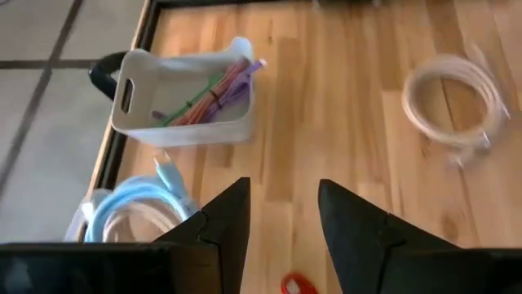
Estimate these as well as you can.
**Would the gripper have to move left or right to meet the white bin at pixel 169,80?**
Left

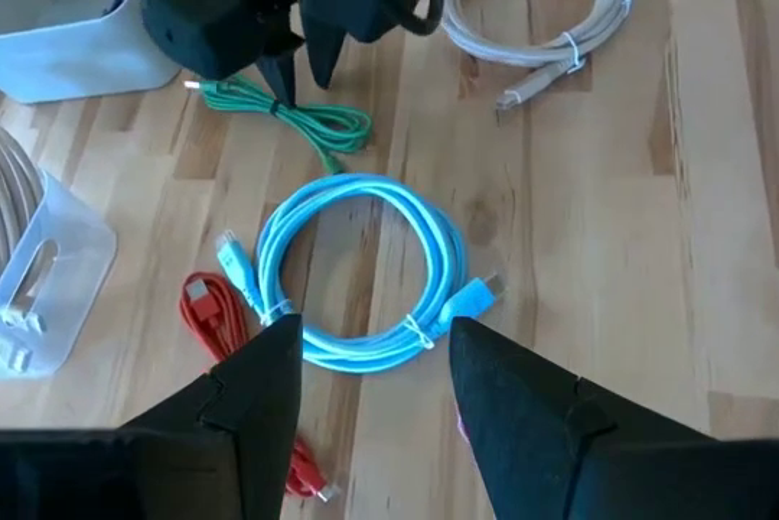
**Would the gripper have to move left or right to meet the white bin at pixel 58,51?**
Left

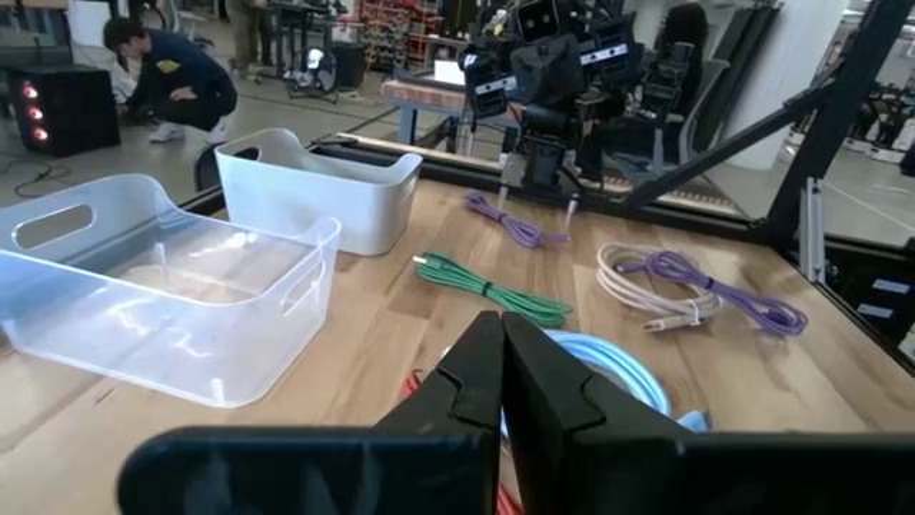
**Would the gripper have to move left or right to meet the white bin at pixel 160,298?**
Left

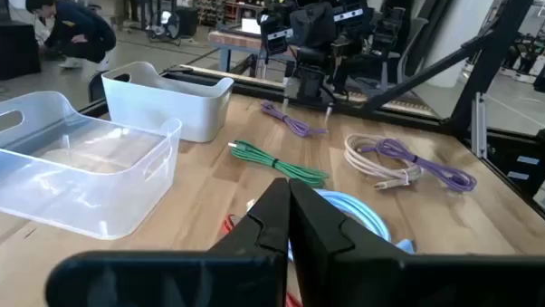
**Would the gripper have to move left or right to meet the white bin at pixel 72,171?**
Left

